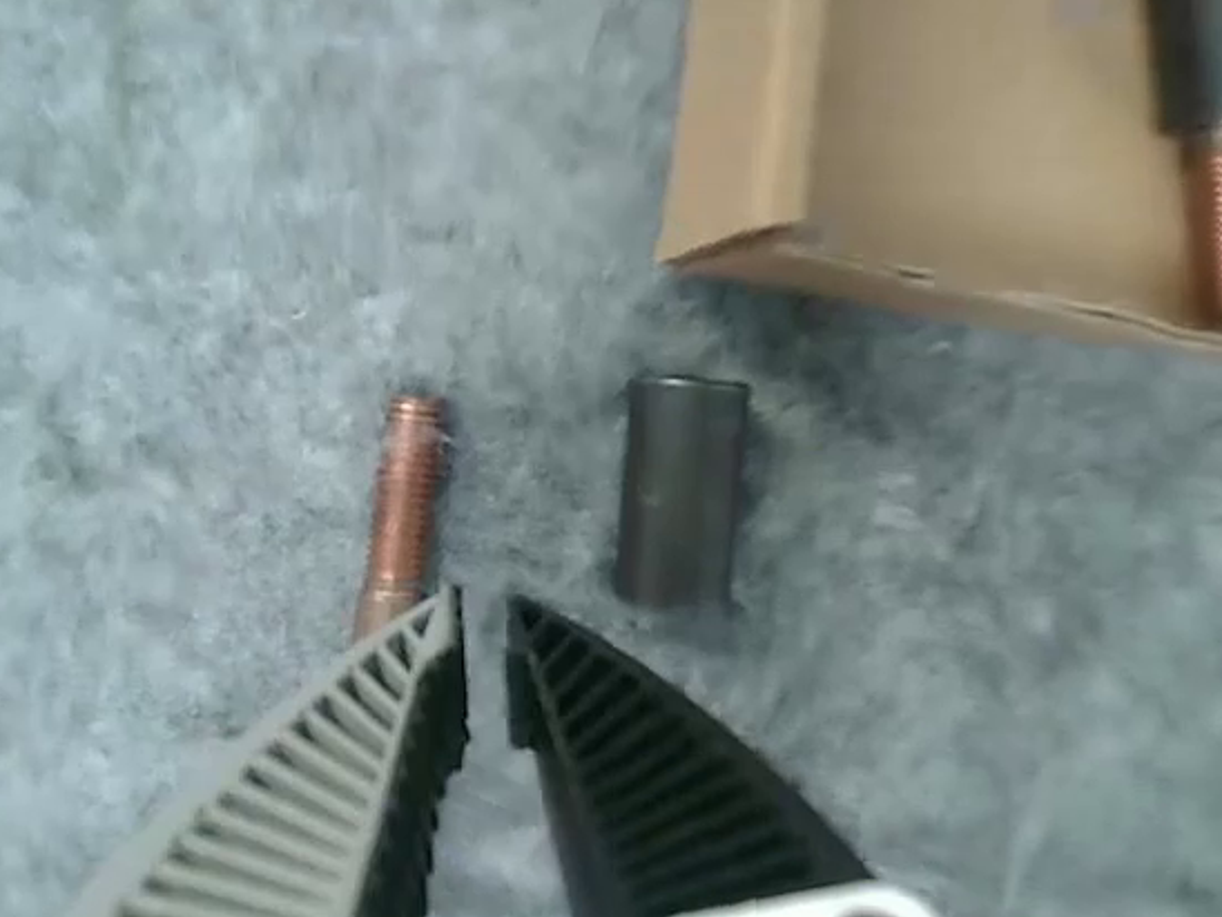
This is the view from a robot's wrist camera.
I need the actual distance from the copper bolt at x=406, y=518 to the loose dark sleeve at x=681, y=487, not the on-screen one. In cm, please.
4.1 cm.
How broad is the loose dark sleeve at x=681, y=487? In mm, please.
19 mm.
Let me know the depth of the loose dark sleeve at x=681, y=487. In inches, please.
5.9 in.
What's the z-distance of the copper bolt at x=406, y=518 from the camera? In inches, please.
5.9 in.
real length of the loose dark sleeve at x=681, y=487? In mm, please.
34 mm.
